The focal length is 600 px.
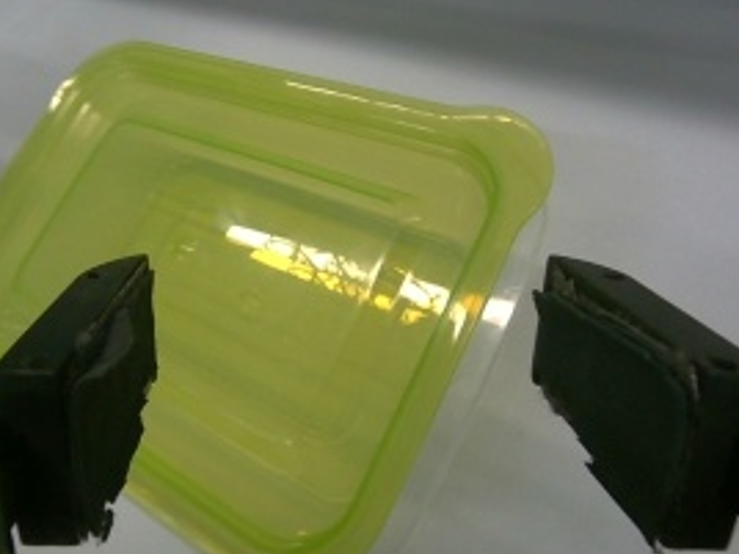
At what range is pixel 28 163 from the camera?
17.6 cm

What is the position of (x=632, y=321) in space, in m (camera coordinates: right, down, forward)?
(0.034, 0.006, 0.083)

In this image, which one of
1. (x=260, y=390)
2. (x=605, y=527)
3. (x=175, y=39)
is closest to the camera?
(x=605, y=527)

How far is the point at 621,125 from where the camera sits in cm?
18.6

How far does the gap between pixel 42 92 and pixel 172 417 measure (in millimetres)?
174

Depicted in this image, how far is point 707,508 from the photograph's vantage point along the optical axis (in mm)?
76

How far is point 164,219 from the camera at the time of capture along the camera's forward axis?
20.9 centimetres

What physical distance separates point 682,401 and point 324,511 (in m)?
0.11

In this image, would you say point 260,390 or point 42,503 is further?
point 260,390

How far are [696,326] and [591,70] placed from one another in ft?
0.45

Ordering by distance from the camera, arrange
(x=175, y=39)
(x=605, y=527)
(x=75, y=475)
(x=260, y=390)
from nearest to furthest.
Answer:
(x=75, y=475), (x=605, y=527), (x=260, y=390), (x=175, y=39)

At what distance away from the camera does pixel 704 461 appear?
74mm

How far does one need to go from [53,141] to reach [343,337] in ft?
0.36

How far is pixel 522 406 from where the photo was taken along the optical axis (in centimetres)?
16.4

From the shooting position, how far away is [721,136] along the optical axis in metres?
0.18

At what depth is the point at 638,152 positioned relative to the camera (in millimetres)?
182

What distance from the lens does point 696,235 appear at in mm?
170

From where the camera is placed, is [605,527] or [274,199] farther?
[274,199]

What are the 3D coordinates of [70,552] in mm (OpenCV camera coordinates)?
(-93, 86, 177)

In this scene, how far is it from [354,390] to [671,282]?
89 mm

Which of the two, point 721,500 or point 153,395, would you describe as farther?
point 153,395

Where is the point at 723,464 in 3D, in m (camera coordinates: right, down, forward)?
(0.040, 0.021, 0.075)
